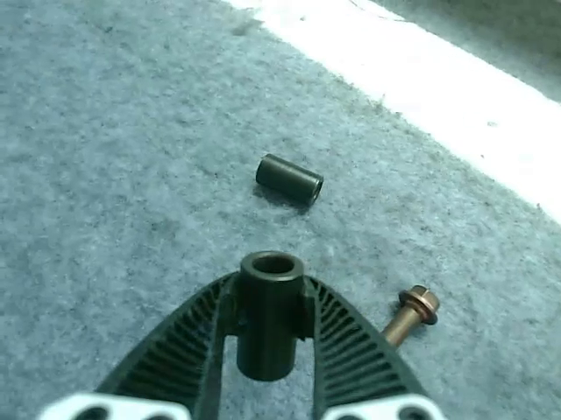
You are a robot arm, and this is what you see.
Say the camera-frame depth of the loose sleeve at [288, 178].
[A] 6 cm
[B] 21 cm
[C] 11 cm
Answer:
[B] 21 cm
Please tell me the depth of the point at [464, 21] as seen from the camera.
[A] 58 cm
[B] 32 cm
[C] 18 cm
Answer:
[B] 32 cm
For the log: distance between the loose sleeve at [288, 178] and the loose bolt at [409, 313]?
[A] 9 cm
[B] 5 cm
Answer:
[A] 9 cm
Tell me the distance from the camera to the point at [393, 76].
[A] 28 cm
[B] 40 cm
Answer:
[A] 28 cm
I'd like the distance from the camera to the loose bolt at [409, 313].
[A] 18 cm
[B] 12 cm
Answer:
[A] 18 cm
